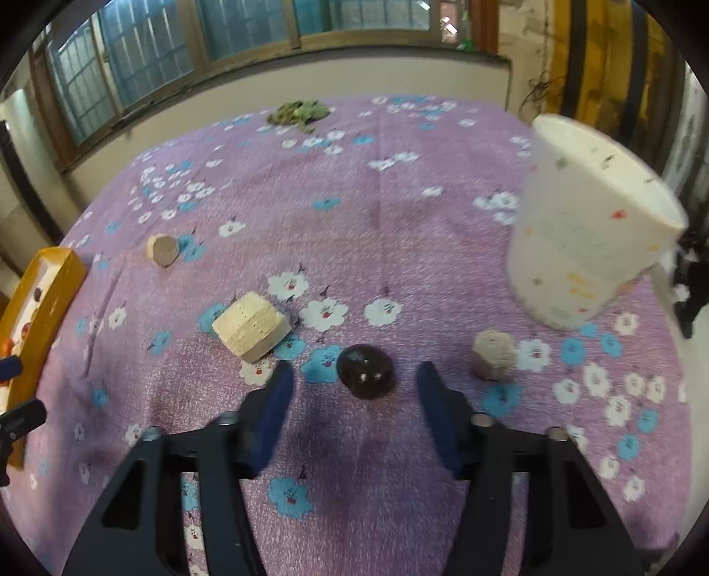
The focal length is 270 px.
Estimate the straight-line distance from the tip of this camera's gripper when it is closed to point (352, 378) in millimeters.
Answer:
9

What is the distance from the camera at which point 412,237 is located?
0.189 meters

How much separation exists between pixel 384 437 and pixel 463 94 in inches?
50.30

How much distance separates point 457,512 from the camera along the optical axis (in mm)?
88

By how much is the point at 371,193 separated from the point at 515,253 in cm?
13.3

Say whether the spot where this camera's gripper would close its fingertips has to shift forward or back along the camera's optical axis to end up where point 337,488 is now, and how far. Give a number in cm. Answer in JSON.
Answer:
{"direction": "back", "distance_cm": 2.6}

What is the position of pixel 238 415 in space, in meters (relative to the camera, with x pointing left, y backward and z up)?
(0.038, -0.078, -0.040)

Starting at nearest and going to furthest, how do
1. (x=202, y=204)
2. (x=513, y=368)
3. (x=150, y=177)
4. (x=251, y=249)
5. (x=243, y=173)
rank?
(x=513, y=368) → (x=251, y=249) → (x=202, y=204) → (x=243, y=173) → (x=150, y=177)

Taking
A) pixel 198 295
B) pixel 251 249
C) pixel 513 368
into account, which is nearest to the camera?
pixel 513 368

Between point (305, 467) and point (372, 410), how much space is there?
0.143 ft

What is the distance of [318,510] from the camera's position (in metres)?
0.097

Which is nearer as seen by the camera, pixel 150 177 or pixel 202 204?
pixel 202 204

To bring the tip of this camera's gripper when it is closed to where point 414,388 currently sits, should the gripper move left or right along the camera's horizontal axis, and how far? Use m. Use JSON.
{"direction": "right", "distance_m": 0.030}

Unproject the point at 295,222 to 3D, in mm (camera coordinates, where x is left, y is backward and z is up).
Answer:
(46, -210, 59)

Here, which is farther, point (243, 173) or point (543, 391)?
point (243, 173)

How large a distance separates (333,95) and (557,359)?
1201 mm

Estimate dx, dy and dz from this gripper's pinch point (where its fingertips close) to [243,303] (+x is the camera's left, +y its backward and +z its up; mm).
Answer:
(58, -7, 32)

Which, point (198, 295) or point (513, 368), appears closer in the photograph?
point (513, 368)

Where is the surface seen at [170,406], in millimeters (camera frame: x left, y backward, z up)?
(110, -129, -68)

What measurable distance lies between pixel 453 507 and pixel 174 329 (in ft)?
0.650

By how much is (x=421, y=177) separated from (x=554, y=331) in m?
0.181

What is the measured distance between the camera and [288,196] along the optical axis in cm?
23.7

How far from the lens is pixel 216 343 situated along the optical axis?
0.502 feet

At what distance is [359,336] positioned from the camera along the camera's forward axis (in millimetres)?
149

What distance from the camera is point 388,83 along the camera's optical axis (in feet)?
2.839

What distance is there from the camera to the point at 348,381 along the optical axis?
4.79 inches

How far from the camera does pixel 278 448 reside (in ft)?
0.381
